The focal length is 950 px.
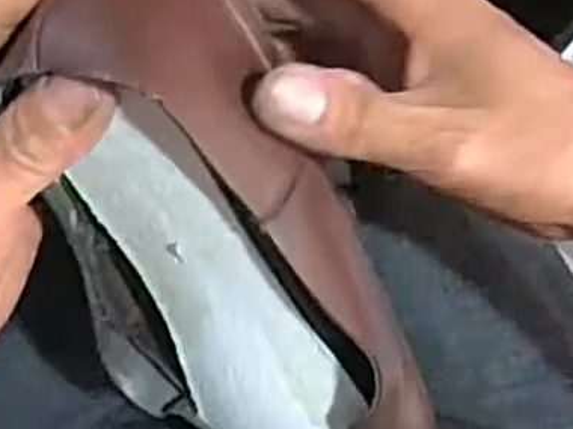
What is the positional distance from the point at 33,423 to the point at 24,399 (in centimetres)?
1.2

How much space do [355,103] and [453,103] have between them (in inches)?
1.34

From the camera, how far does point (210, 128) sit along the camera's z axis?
10.98 inches

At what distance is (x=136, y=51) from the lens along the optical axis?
28.2cm

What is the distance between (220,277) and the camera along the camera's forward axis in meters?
0.33

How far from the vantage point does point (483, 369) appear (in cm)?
42.0

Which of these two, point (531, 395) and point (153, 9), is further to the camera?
point (531, 395)

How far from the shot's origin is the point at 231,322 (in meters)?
0.34

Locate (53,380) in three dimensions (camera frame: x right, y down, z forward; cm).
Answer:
(-11.0, 7.9, 45.7)

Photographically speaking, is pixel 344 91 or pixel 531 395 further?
pixel 531 395

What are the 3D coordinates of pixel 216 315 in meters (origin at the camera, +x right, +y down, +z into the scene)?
(-0.025, 0.036, 0.339)

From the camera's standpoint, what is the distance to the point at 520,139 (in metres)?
0.29

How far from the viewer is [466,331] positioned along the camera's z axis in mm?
426

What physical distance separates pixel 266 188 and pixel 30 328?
8.48 inches

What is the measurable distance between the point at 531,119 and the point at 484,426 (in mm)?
168

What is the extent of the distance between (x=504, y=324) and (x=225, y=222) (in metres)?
0.18

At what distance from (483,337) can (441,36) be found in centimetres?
16.9

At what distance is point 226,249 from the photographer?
0.31m

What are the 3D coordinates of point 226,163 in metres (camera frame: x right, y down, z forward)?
(-0.018, -0.015, 0.282)

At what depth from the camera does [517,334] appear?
432 mm
